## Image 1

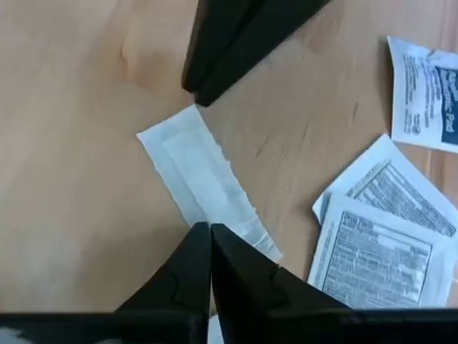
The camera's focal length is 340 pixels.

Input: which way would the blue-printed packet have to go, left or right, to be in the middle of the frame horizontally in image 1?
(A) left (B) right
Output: (A) left
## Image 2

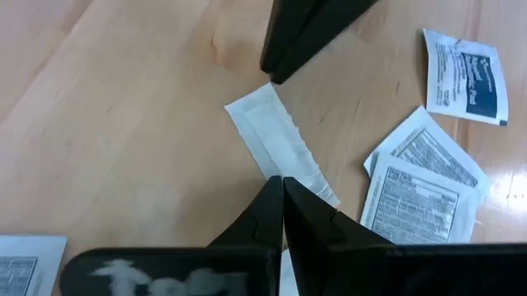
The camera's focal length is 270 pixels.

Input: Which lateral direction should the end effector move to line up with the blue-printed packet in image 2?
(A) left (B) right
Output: (B) right
